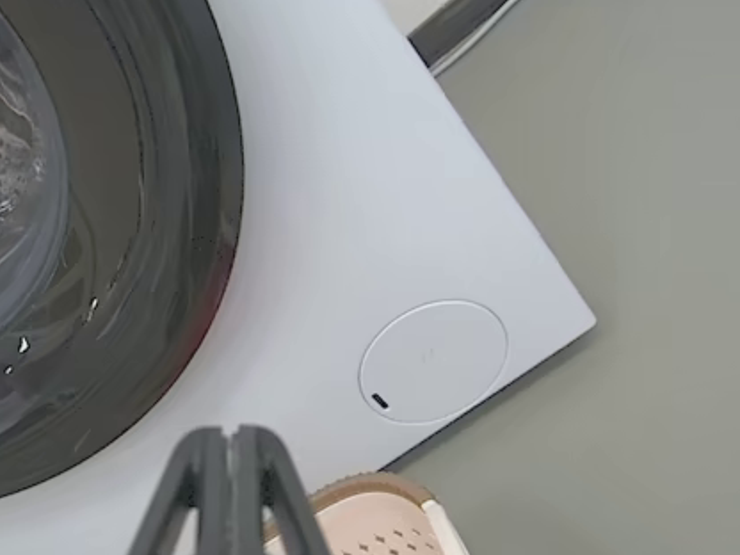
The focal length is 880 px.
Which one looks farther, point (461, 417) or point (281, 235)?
point (461, 417)

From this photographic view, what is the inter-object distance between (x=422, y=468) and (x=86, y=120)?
0.395m

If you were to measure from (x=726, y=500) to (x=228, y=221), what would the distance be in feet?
1.140

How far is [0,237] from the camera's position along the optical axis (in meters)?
0.547

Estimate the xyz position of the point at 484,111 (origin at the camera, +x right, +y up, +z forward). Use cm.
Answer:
(12.3, 18.3, 104.7)

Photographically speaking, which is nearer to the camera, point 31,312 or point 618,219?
point 31,312

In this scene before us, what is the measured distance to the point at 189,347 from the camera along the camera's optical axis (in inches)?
22.27

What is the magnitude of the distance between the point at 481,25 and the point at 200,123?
77.2 cm

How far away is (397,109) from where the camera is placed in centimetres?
56.7

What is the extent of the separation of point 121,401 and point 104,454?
8.3cm

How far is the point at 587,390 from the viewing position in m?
0.684

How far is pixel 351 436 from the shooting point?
69.4cm

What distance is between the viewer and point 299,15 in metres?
0.517

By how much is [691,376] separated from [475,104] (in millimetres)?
513

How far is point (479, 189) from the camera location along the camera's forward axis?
0.612m

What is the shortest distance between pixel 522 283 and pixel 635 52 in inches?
15.34

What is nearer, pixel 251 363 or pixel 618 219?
pixel 251 363

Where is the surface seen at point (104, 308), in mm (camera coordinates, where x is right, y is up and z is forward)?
(-169, -19, 540)

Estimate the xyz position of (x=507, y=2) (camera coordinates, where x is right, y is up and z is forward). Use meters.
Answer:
(0.165, 0.342, 1.190)

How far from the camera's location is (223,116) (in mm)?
499

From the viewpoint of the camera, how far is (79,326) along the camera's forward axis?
0.544m
